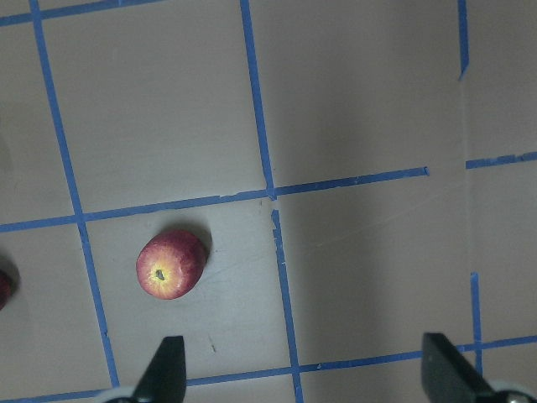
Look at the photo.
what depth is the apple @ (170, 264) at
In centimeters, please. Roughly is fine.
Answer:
Close to 42 cm.
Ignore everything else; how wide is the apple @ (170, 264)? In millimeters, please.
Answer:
The apple @ (170, 264): about 84 mm.
